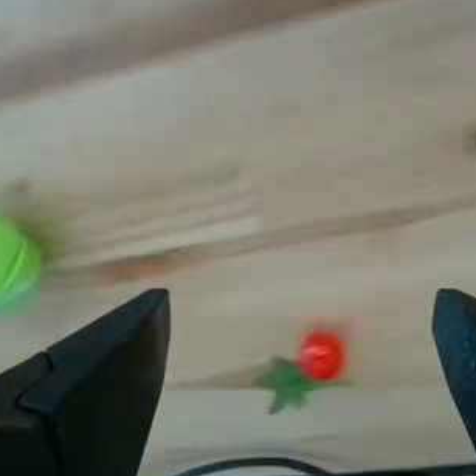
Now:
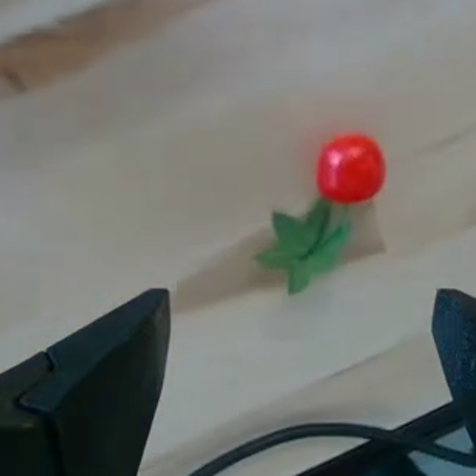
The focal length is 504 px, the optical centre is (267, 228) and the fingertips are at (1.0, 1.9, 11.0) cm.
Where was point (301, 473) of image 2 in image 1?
out of view
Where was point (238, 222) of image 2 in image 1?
[246, 357]
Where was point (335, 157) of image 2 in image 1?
[307, 351]
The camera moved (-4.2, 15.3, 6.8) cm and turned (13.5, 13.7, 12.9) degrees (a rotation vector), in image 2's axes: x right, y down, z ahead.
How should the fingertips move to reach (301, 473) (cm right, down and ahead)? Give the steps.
Same point in image 1: out of view, so can't triangulate
Depth: about 25.4 cm
Right of the camera: about 1.7 cm
Down from the camera: about 12.5 cm
From the fingertips = (right, down, depth) - fingertips = (1.7, 12.5, 25.4) - (1.0, 1.9, 11.0) = (0.7, 10.6, 14.4) cm
If I closed now, would that point be between the fingertips? no
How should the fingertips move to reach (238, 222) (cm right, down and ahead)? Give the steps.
Same point in image 1: (246, 357)
Lens distortion: small
Without the rotation = (246, 357) rotated by (-13.5, -13.7, -12.9) degrees = (163, 517)
Shift in y = 517 - 222 = 295 px
Pixels from centre = 517 - 228 = 289 px
Depth = (focal length * move down - pixels from centre * move ahead) / shift = (504 * 15.3 - 289 * 6.8) / 295 = (7711.2 - 1965.2) / 295 = 5746 / 295 = 19.5 cm
Right of the camera = (x - centre x) * depth / focal length = (238 - 267) * 19.5 / 504 = -1.1 cm
Down from the camera = (y - centre y) * depth / focal length = (222 - 228) * 19.5 / 504 = -0.2 cm
From the fingertips = (right, down, depth) - fingertips = (-1.1, -0.2, 19.5) - (1.0, 1.9, 11.0) = (-2.1, -2.1, 8.5) cm
If I closed now, would that point be between the fingertips? no
